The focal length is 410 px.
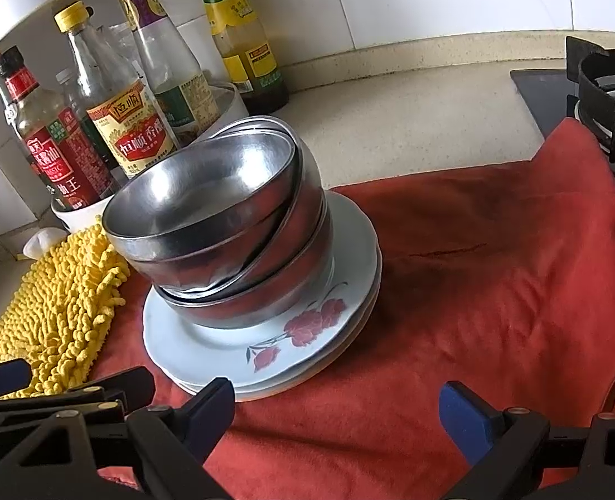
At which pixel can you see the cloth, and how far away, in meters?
[499, 303], 0.232 meters

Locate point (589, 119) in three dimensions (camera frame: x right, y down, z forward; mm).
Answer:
(263, -131, 315)

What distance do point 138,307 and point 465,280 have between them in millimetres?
271

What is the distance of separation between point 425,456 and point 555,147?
256 millimetres

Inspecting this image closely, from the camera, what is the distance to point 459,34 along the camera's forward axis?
0.502 meters

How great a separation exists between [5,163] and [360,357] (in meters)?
0.554

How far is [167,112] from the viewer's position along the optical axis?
431 mm

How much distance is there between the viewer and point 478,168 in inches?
12.83

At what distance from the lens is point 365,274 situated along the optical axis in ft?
0.786

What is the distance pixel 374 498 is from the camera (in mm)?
179

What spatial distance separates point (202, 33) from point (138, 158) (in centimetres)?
29.0

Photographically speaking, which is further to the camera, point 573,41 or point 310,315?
point 573,41

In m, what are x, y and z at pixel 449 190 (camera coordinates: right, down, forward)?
(0.112, -0.048, 0.315)

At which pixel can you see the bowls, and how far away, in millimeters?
(221, 216), 176 millimeters

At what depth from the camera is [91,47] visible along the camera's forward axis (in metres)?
0.332

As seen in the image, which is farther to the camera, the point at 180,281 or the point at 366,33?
the point at 366,33

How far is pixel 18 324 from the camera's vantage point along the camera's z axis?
0.388 meters

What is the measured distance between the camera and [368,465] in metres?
0.192
